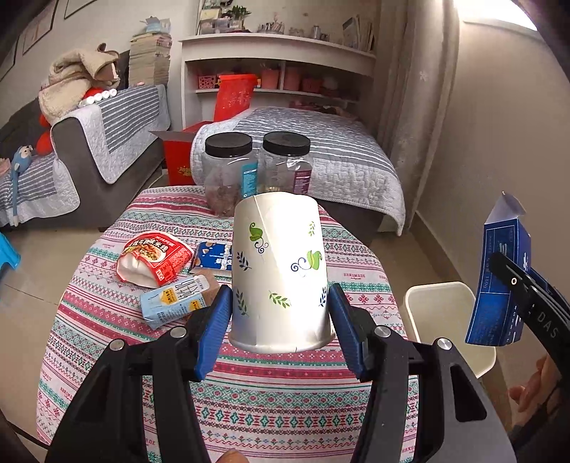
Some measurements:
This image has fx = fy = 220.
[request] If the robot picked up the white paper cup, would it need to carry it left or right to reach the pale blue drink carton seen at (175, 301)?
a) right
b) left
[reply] b)
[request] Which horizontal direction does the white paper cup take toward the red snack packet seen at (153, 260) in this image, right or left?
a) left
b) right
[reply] a)
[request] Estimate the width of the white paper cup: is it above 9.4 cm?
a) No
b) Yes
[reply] a)
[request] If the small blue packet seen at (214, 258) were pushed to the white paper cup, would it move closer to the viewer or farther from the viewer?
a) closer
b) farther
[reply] a)
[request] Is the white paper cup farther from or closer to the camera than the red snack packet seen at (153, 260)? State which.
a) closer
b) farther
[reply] a)
